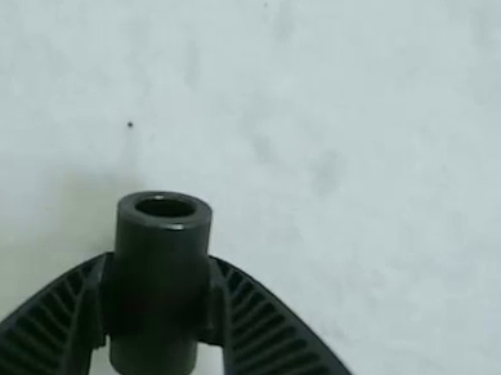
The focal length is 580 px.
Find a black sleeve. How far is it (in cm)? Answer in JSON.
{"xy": [160, 288], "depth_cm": 11.3}
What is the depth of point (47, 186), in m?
0.13
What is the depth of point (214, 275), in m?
0.12
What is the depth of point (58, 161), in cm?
13.3
